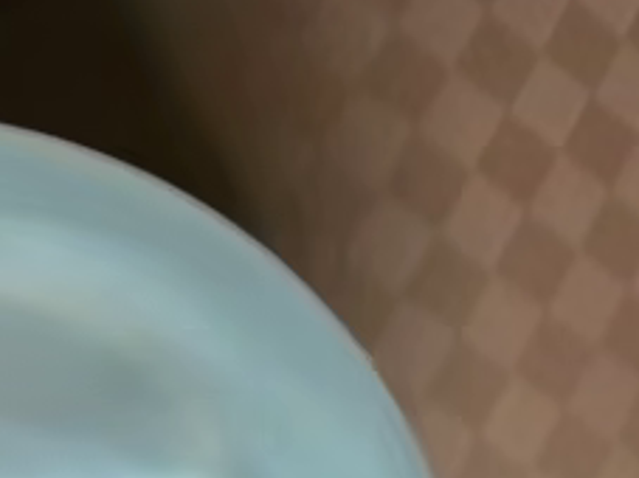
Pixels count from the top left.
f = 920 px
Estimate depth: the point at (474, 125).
15.8 centimetres
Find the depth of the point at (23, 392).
12.3 centimetres
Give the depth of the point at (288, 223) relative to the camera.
14.6 centimetres
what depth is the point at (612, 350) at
16.4 centimetres
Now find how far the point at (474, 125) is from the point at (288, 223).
3.7 centimetres
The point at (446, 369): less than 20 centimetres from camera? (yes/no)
yes
